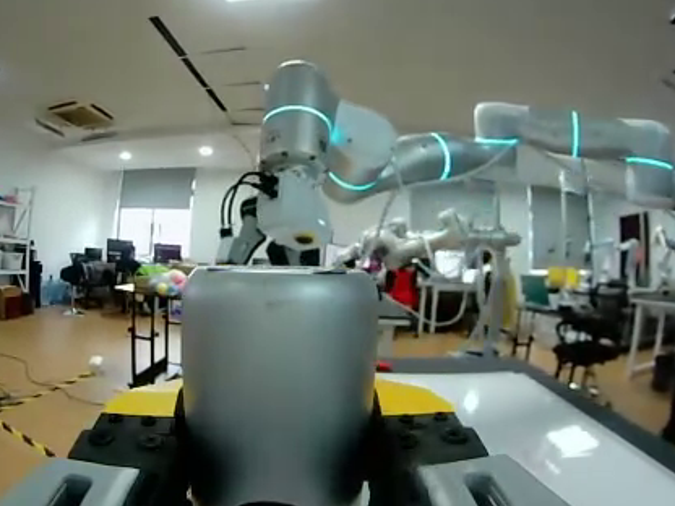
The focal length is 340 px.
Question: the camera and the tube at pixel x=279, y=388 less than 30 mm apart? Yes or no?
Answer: No

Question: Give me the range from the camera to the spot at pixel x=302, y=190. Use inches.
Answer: 15.6 in

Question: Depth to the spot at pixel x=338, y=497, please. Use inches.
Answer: 3.0 in

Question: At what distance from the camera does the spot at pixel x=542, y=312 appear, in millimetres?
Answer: 2064 mm

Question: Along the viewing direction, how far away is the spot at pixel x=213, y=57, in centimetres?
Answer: 238.6 cm

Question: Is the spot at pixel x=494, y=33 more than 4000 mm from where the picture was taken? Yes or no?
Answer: No

